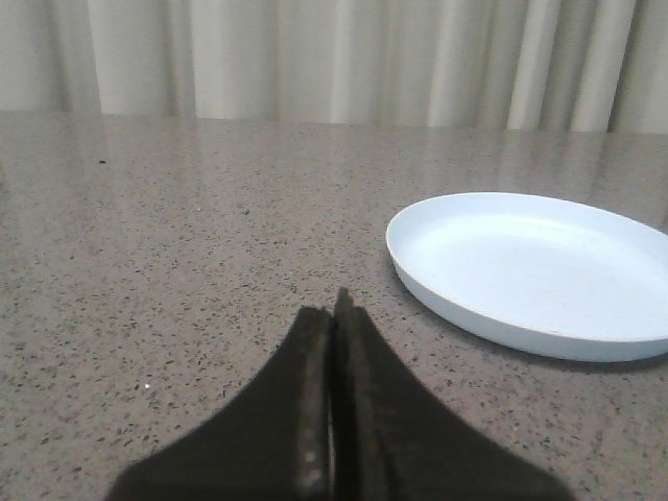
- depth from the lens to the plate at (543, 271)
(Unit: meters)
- About 0.321 metres.
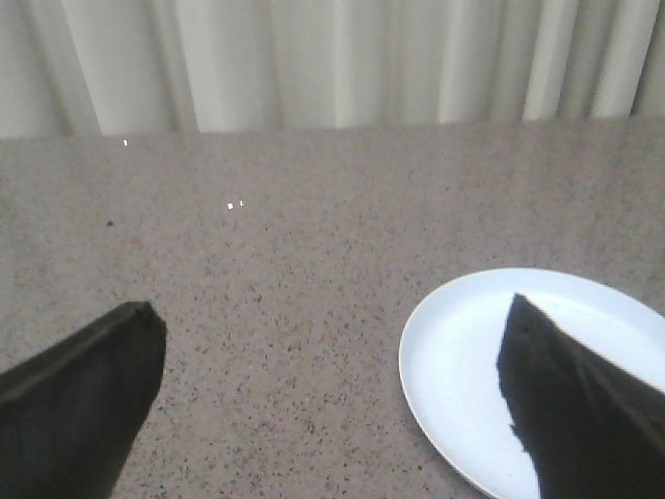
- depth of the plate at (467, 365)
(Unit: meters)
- About 0.337 metres.
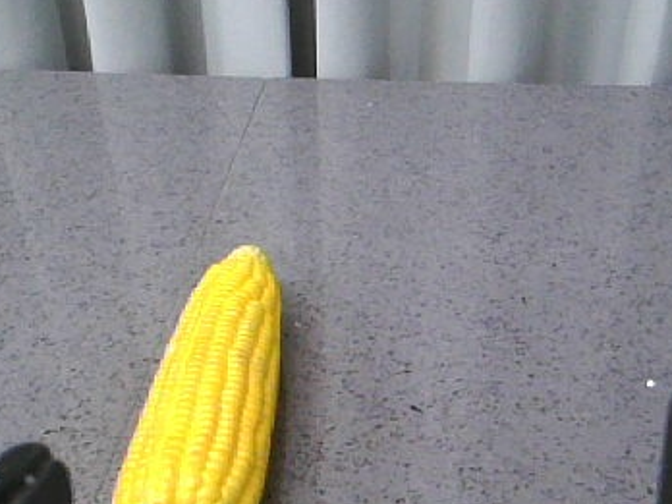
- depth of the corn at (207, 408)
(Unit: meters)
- About 0.349 metres.
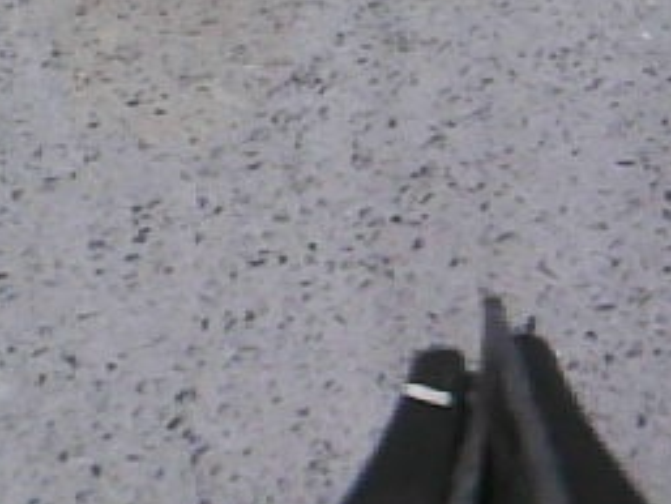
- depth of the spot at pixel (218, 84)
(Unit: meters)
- About 0.241 metres.
